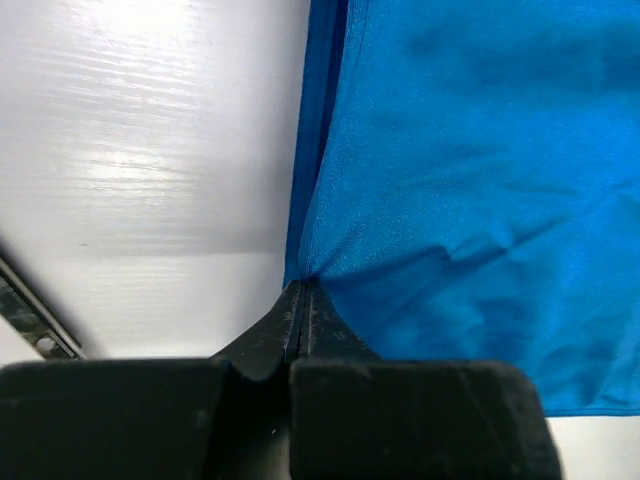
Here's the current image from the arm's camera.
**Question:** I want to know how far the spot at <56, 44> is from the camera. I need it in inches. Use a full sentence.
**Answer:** The estimated depth of the spot at <56, 44> from the camera is 5 inches.

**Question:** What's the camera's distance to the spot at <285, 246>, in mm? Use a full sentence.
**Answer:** From the viewpoint of this photo, the spot at <285, 246> is 164 millimetres away.

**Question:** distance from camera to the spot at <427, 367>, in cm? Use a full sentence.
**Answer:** The spot at <427, 367> sits 3 centimetres from the camera.

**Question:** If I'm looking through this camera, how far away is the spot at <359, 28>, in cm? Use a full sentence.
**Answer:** From where the picture was taken, the spot at <359, 28> is about 12 centimetres away.

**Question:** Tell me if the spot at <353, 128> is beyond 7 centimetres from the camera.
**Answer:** yes

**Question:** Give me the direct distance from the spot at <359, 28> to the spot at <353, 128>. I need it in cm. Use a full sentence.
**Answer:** The real-world distance between the spot at <359, 28> and the spot at <353, 128> is approximately 3 centimetres.

